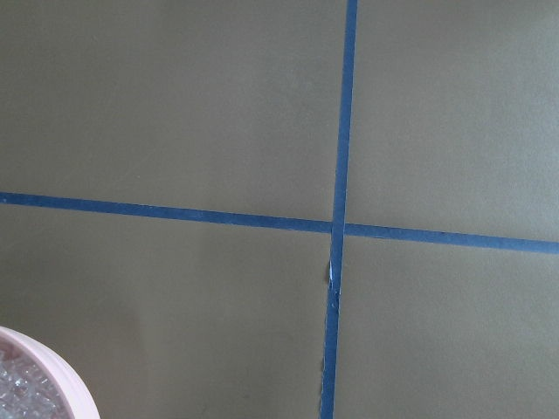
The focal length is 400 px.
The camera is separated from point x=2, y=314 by 32 centimetres.
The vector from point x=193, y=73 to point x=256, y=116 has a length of 7 centimetres.
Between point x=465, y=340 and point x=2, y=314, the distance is 37 centimetres.
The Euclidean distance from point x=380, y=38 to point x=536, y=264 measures 25 centimetres.
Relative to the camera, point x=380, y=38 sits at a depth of 39 centimetres.
